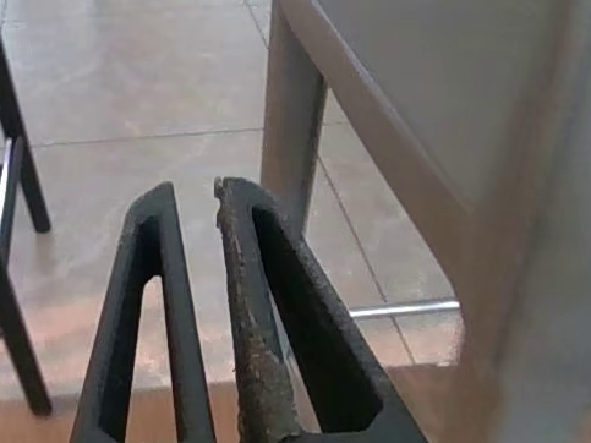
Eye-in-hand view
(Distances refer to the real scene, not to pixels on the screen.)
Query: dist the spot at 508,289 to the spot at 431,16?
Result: 25.1 centimeters
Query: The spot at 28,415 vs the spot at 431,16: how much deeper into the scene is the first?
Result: 43.7 centimeters
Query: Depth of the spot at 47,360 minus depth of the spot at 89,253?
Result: -17.8 centimeters
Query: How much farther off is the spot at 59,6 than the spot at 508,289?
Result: 166.2 centimeters
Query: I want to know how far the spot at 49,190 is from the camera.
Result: 131.1 centimeters
